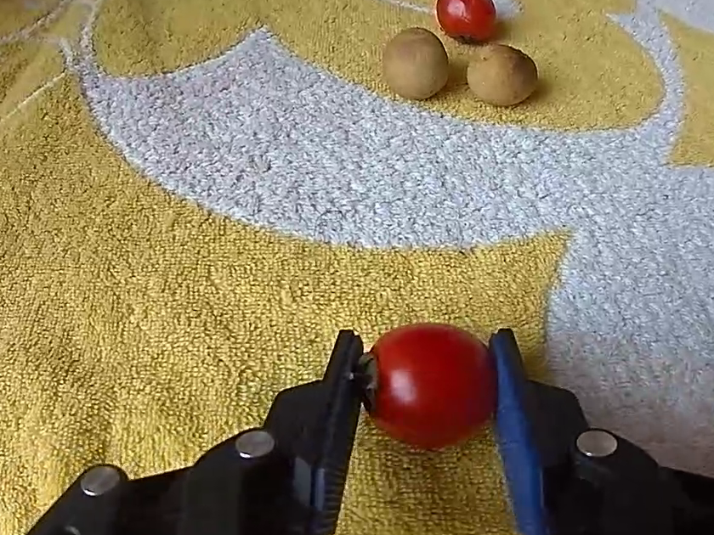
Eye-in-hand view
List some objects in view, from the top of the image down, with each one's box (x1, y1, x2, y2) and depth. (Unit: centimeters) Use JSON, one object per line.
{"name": "brown round fruit", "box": [382, 27, 450, 100], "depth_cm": 19.5}
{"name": "brown round fruit", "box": [467, 45, 538, 107], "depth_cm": 19.5}

